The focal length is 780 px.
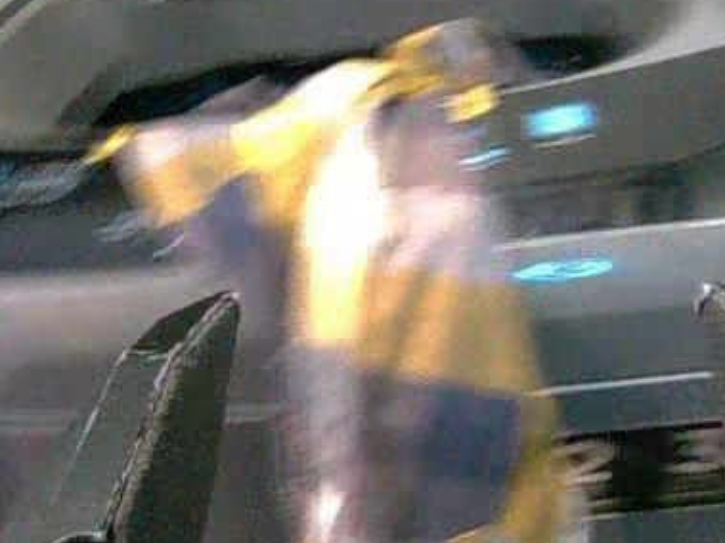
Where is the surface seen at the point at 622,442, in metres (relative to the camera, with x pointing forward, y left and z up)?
(0.281, -0.094, -0.061)

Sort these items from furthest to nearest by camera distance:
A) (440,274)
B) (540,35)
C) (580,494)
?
1. (540,35)
2. (580,494)
3. (440,274)

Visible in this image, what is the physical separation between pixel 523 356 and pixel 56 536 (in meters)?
0.198

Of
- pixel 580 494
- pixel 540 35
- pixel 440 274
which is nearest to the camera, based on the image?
pixel 440 274

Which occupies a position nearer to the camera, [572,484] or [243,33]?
[572,484]

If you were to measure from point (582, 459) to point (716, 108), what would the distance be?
14.2 cm

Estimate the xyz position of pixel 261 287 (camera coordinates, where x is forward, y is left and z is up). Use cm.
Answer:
(26.5, 3.4, -0.5)

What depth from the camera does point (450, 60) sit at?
47.1cm

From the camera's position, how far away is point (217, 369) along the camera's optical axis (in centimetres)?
10.0

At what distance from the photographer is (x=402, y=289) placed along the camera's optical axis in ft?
0.812

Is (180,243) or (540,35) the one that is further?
(540,35)

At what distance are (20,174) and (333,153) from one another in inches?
5.88

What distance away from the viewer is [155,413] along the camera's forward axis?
0.261 feet

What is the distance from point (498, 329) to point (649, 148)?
94 millimetres

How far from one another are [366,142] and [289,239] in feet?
0.145

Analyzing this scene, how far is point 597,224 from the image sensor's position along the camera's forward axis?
0.258 m

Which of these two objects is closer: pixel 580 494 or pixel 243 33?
pixel 580 494

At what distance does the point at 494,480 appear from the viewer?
0.256 metres

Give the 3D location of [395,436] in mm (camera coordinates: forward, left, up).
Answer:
(253, -11, -53)

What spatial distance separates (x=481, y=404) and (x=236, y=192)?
0.372 ft

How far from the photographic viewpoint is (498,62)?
1.582 feet

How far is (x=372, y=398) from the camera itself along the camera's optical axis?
0.820 feet

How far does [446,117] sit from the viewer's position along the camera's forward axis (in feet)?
0.967
